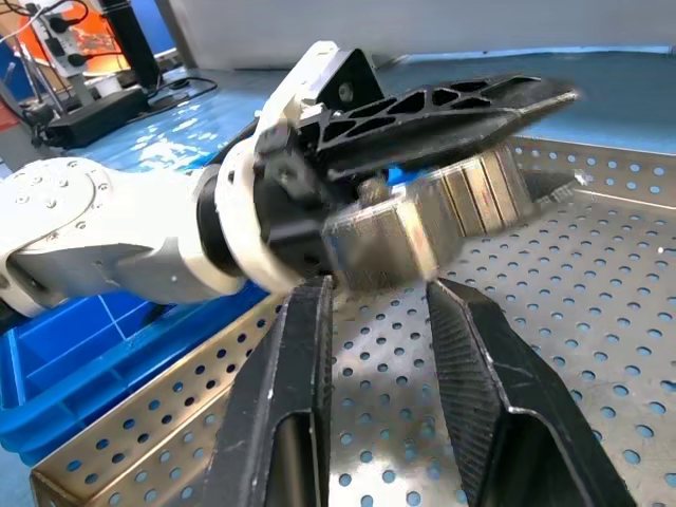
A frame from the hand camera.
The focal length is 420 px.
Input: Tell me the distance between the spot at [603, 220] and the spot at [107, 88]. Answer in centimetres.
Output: 132.2 cm
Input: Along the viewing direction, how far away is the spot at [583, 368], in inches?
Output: 8.2 in
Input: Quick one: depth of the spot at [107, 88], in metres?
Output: 1.200 m
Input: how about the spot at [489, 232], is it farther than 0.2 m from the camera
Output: no
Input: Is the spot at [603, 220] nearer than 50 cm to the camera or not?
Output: yes
